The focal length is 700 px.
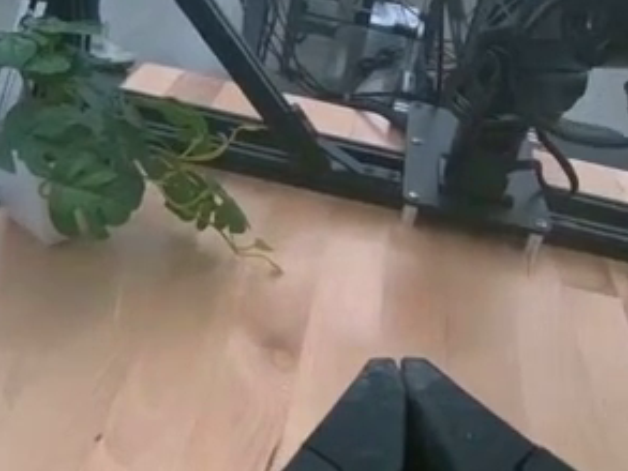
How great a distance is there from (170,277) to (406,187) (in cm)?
21.5

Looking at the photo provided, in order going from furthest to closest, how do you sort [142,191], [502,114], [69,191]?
[502,114]
[142,191]
[69,191]

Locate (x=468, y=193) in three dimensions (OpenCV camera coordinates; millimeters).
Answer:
(129, -34, 584)

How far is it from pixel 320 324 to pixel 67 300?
0.520 feet

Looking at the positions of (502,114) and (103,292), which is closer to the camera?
(103,292)

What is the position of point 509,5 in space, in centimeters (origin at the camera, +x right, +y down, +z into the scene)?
(14.2, -16.6, 51.3)

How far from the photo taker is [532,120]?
21.69 inches

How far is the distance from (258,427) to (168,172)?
0.183 m

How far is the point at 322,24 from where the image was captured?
310.5cm

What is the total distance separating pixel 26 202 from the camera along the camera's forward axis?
0.450 m

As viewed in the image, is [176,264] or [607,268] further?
[607,268]

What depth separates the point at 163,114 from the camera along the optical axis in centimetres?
50.1

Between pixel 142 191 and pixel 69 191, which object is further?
pixel 142 191

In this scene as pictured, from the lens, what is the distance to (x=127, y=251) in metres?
0.482

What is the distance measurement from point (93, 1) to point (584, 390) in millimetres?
463

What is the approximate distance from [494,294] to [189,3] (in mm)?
313

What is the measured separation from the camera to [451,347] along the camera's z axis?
1.492ft

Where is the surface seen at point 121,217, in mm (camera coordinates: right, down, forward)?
(-111, -10, 405)

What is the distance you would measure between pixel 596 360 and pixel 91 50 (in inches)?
15.48

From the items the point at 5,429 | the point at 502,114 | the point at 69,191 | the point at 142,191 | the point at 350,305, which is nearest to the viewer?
the point at 5,429

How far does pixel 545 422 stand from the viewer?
412 mm

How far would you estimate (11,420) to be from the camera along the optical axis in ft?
1.144

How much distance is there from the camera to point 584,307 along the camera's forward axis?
521mm
